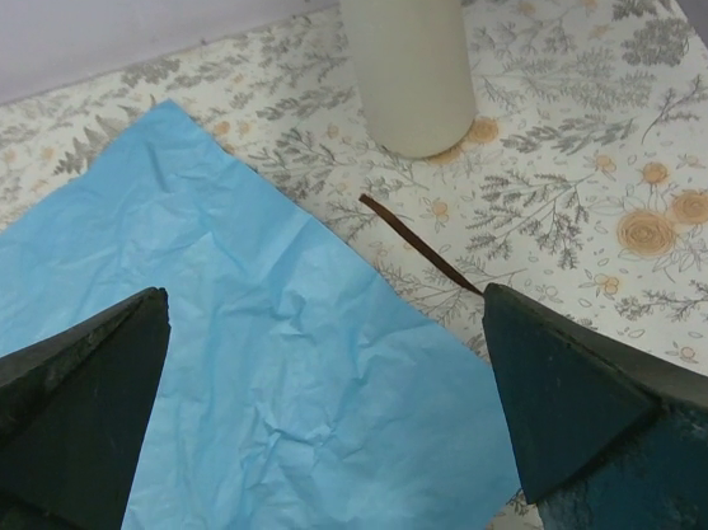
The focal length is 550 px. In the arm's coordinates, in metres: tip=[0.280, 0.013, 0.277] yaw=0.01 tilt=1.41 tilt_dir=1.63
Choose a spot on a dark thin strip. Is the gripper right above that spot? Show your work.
Dark thin strip: pixel (369, 202)
Where the gripper would land: (432, 447)
Offset right in the image: about -0.037 m
Offset up in the image: about 0.203 m
Image right, in the arm's axes = (cos(yaw), sin(yaw)) = (cos(0.01), sin(0.01)) = (1.000, 0.010)
Image up, in the arm's axes = (-sin(yaw), cos(yaw)) = (-0.010, 1.000)
Move = offset right * image right + offset up * image up = -0.037 * (1.000, 0.010) + 0.203 * (-0.010, 1.000) = (-0.039, 0.203) m
New position = tip + move = (0.280, 0.013) + (-0.039, 0.203) = (0.241, 0.216) m
Distance to move = sqrt((-0.039)^2 + 0.203^2) = 0.207 m
Lined up (within 0.02 m)? 0.207 >= 0.02, so no
